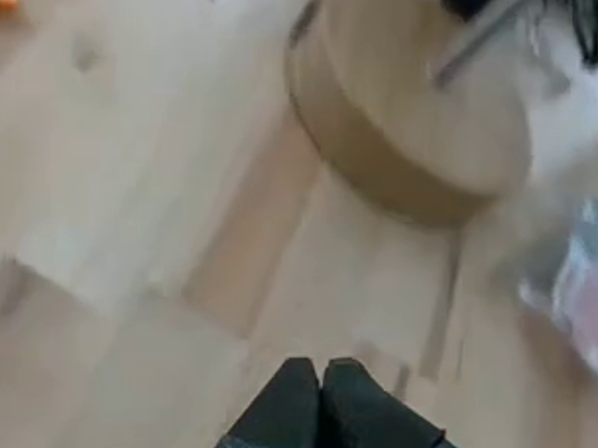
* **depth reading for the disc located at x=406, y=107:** 312 mm
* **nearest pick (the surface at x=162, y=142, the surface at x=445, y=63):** the surface at x=162, y=142
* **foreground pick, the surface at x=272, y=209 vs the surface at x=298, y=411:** the surface at x=298, y=411
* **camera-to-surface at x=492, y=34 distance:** 325 mm
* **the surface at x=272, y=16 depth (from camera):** 346 mm
